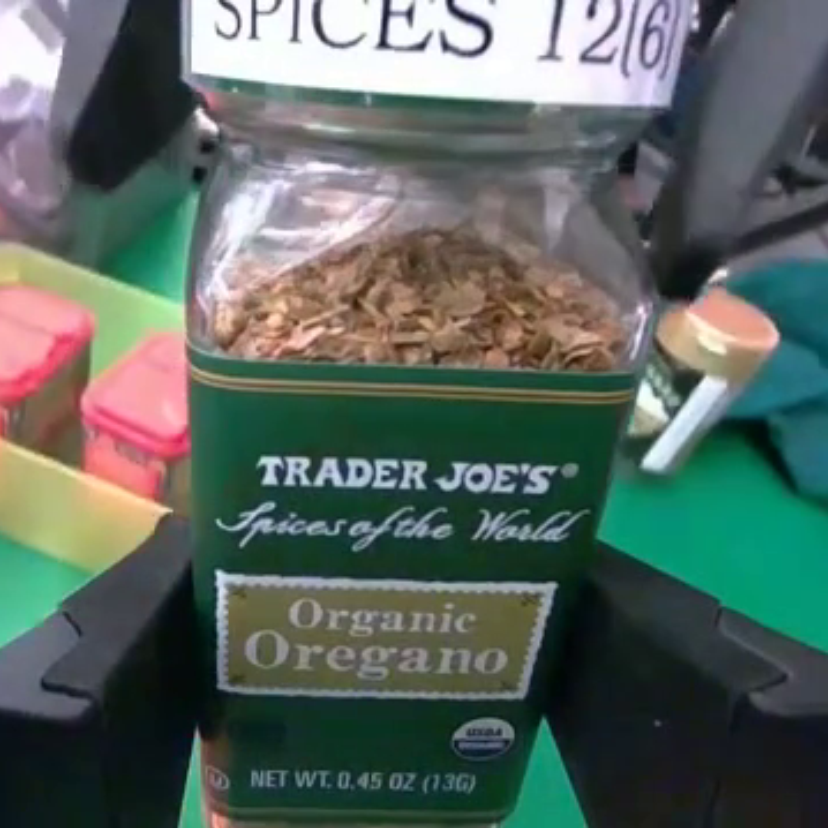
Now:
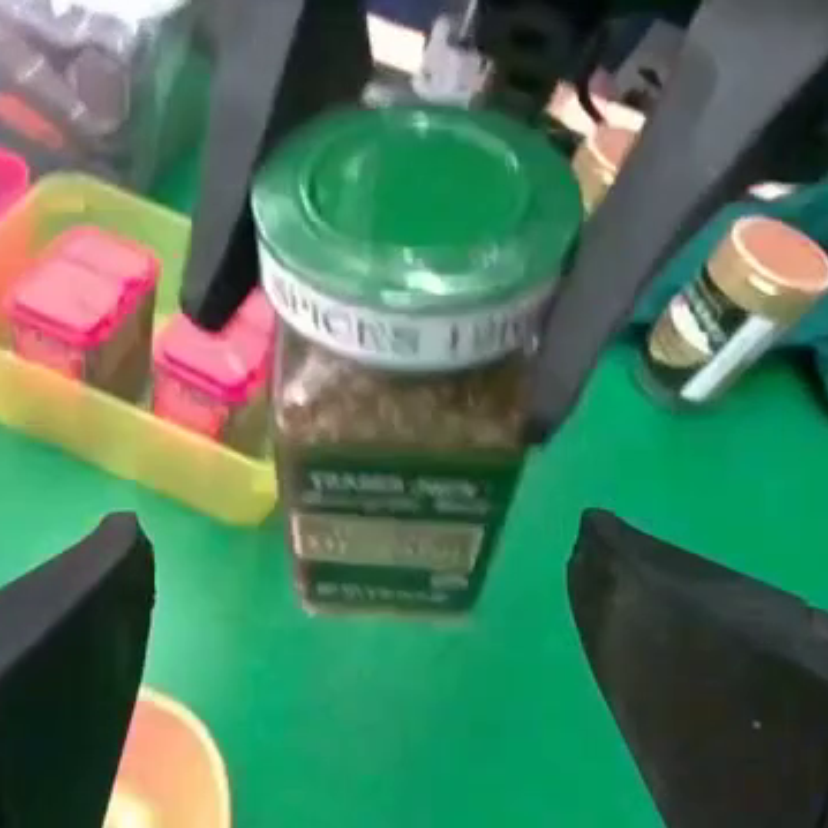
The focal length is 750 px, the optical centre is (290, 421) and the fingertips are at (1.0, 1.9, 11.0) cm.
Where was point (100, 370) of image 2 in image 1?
[25, 428]
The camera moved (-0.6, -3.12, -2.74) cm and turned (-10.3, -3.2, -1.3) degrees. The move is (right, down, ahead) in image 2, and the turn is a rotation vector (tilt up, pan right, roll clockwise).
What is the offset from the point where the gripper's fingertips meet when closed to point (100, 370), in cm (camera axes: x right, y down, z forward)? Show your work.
In image 1: (25, 428)
Lens distortion: small
Corrected for the turn = (25, 428) rotated by (10.3, 3.2, 1.3) degrees = (69, 287)
Parallax in y = 287 − 370 = -83 px
Pixels from centre = 287 − 421 = -134 px
Depth = (focal length × move down − pixels from centre × move ahead) ÷ parallax = (750 × (-3.12) − (-134) × (-2.74)) ÷ (-83) = (-2340 − 367.16) ÷ (-83) = -2707.16 ÷ (-83) = 32.6 cm
Right of the camera = (x − centre x) × depth ÷ focal length = (100 − 290) × 32.6 ÷ 750 = -8.3 cm
Down from the camera = (y − centre y) × depth ÷ focal length = (370 − 421) × 32.6 ÷ 750 = -2.2 cm
From the fingertips = (right, down, depth) − fingertips = (-8.3, -2.2, 32.6) − (1.0, 1.9, 11.0) = (-9.3, -4.1, 21.6) cm
If I closed now, would that point be between the fingertips? no
